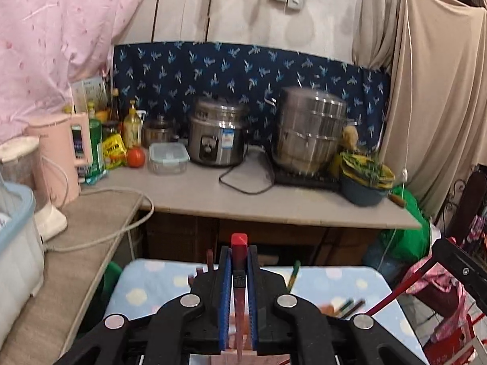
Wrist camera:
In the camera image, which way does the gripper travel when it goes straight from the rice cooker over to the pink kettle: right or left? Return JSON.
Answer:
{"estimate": "left"}
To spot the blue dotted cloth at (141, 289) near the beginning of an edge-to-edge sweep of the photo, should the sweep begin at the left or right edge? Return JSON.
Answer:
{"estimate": "left"}
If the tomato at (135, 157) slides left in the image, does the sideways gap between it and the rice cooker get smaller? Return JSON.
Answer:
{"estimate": "no"}
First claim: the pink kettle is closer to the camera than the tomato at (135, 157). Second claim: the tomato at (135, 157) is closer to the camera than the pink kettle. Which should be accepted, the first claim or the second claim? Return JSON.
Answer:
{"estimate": "the first claim"}
